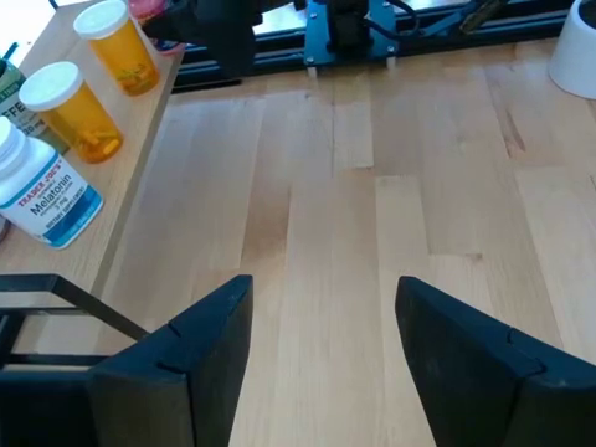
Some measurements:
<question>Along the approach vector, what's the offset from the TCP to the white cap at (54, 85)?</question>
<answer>19.5 cm.</answer>
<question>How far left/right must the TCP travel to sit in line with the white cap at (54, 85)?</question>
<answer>Left 17.4 cm.</answer>
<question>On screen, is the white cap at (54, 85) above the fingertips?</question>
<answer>Yes.</answer>
